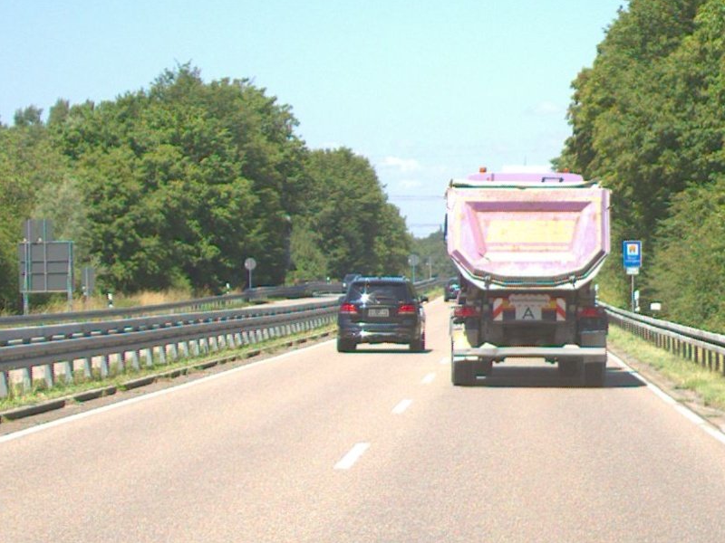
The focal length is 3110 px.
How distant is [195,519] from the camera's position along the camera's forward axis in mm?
20442

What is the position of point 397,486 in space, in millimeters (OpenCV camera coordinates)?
(271, 1648, 23983)

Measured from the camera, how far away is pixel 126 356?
50118mm

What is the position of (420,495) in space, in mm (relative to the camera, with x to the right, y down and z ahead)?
(427, 1639, 22822)

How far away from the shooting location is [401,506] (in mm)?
21762

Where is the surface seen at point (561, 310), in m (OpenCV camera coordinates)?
(3.05, 0.60, 47.56)

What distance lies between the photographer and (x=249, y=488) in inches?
933

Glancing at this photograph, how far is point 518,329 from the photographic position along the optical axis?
156 feet

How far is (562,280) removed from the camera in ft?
153

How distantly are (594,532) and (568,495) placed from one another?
3.40 metres

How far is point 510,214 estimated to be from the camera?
46.9m

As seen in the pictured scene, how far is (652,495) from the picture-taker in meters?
22.9

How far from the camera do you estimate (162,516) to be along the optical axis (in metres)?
20.6

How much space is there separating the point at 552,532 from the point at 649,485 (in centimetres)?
477
